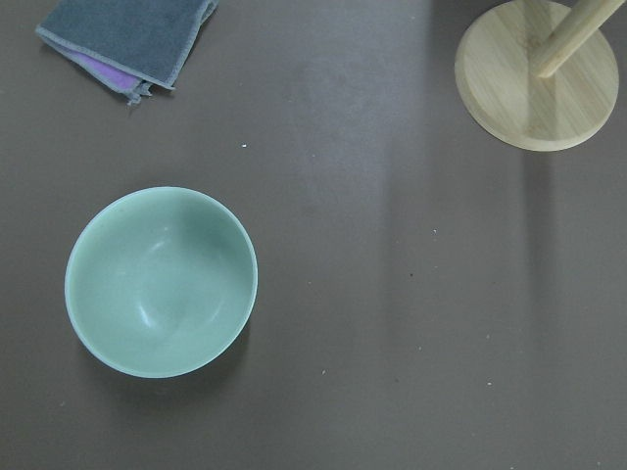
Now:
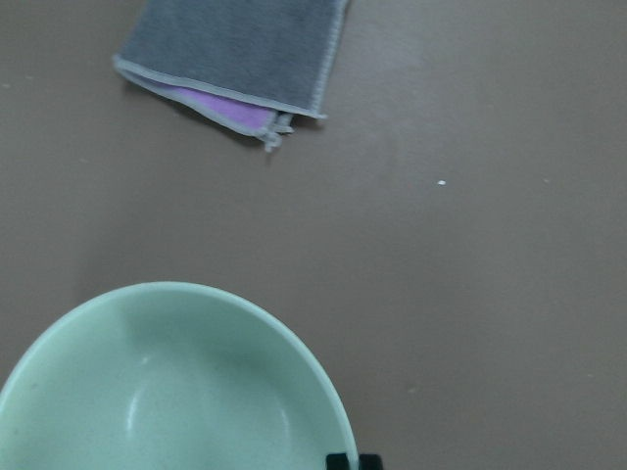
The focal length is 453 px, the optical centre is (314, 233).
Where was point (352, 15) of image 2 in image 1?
[211, 25]
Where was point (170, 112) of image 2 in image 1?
[70, 69]
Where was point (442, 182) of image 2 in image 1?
[244, 145]
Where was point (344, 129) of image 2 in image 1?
[188, 100]
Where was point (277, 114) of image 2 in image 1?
[142, 81]
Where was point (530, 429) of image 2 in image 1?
[264, 311]
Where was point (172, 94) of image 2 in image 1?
[73, 56]
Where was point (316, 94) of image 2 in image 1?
[173, 73]
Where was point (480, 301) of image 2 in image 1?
[251, 226]
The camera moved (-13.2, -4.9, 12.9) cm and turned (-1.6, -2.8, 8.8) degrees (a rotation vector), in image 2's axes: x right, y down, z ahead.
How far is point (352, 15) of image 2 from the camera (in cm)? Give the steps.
Same point in image 1: (211, 25)
Lens distortion: small
Without the rotation = (211, 25) rotated by (1.6, 2.8, -8.8) degrees = (201, 29)
Parallax in x = 201 - 352 = -151 px
Pixels from centre = 201 - 314 = -113 px
Depth = (focal length * move right - pixels from centre * move ahead) / parallax = (453 * (-13.2) - (-113) * 12.9) / (-151) = (-5979.6 - (-1457.7)) / (-151) = -4521.9 / (-151) = 29.9 cm
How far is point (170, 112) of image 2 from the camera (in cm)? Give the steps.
Same point in image 1: (70, 69)
Lens distortion: small
Without the rotation = (70, 69) rotated by (1.6, 2.8, -8.8) degrees = (73, 96)
Parallax in x = 73 - 170 = -97 px
Pixels from centre = 73 - 314 = -241 px
Depth = (focal length * move right - pixels from centre * move ahead) / parallax = (453 * (-13.2) - (-241) * 12.9) / (-97) = (-5979.6 - (-3108.9)) / (-97) = -2870.7 / (-97) = 29.6 cm
